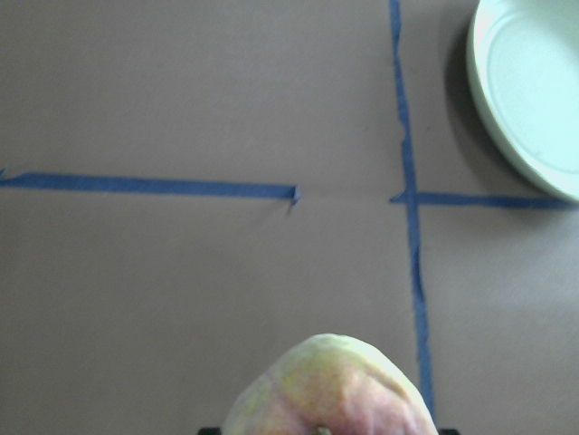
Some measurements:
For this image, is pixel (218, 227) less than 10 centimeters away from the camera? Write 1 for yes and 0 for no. 0
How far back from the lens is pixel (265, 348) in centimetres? around 26.3 centimeters
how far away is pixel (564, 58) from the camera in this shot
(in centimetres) around 38.7 centimeters
